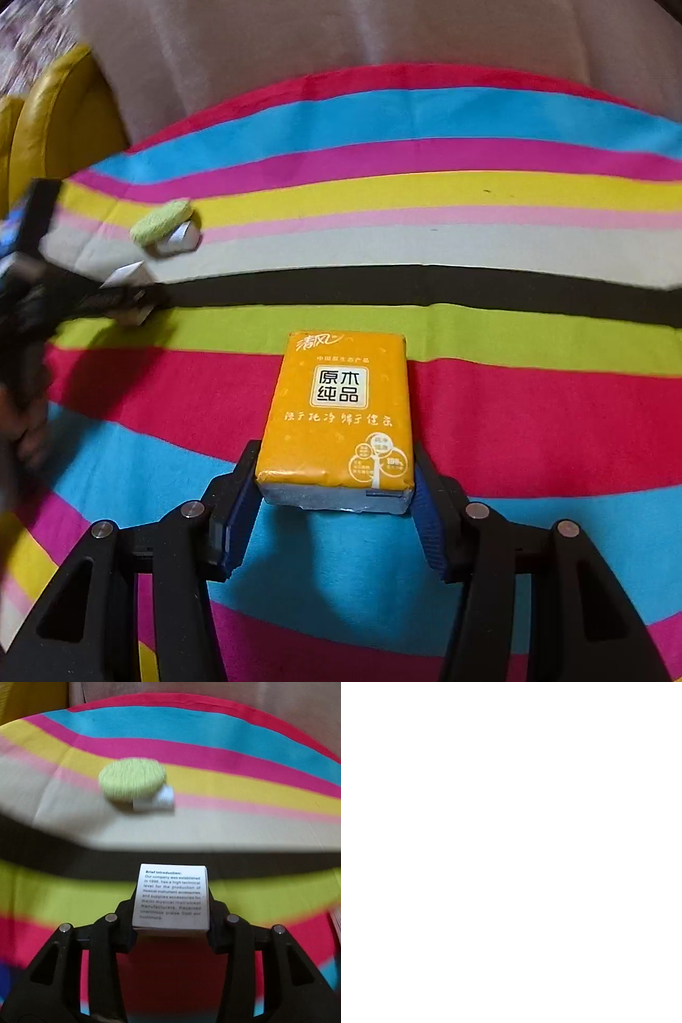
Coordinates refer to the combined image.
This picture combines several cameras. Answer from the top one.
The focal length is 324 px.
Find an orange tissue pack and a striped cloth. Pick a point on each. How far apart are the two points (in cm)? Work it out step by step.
Orange tissue pack: at (338, 415), depth ≈ 10.7 cm
Striped cloth: at (548, 420), depth ≈ 11.5 cm
Offset across the image ≈ 9.1 cm
Depth offset = 11.5 − 10.7 = 0.8 cm
Distance = √(offset across the image² + depth offset²) = √(9.1² + 0.8²) = 9.1 cm
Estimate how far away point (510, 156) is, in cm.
21.5
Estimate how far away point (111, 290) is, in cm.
17.9
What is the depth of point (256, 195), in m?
0.293
